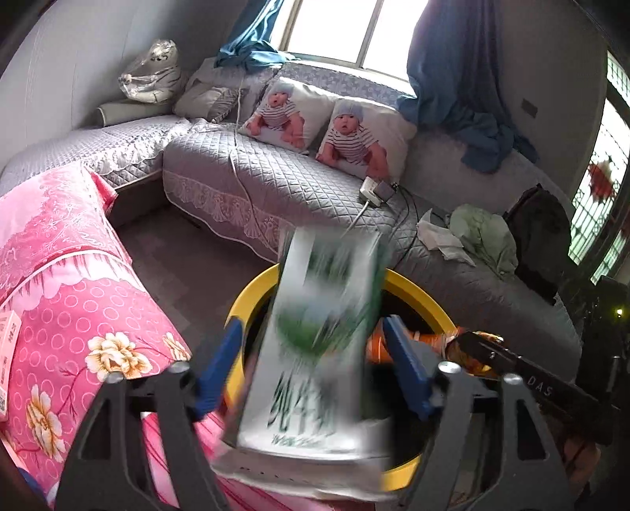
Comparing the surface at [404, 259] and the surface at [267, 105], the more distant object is the surface at [267, 105].
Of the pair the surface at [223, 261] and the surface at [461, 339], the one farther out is the surface at [223, 261].
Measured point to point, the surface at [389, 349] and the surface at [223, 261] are 94.8cm apart.
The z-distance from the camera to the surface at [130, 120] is 103.5cm.
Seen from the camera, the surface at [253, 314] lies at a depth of 21.7cm.
